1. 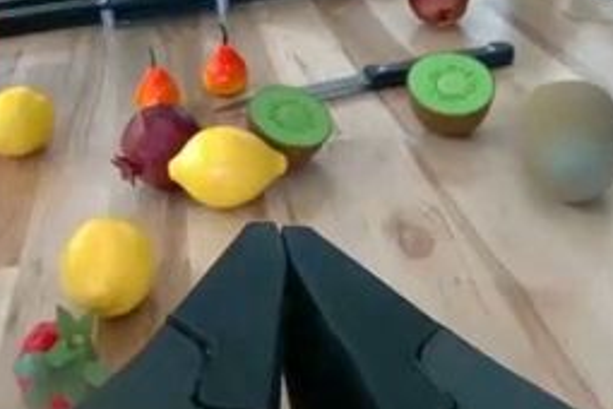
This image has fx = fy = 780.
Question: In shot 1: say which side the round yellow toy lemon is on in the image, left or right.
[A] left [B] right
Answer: [A] left

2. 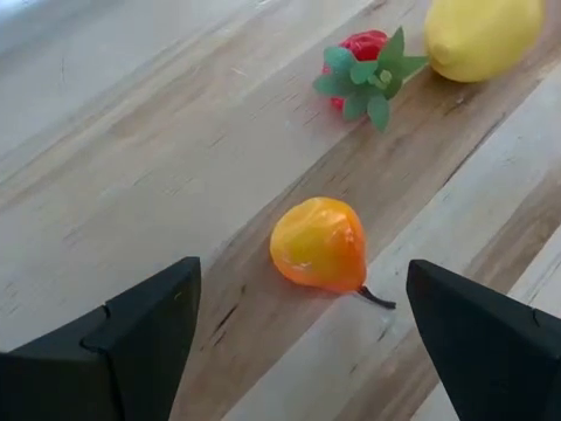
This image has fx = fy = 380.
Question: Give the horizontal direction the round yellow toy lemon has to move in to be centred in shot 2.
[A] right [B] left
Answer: [B] left

